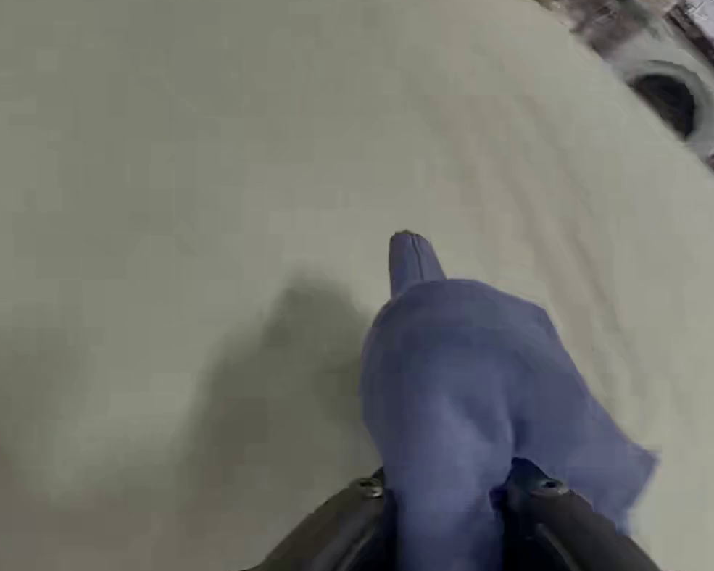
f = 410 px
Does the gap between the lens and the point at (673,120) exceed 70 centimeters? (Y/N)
Y

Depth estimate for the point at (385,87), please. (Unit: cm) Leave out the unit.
30.3

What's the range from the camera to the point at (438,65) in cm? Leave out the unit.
35.5

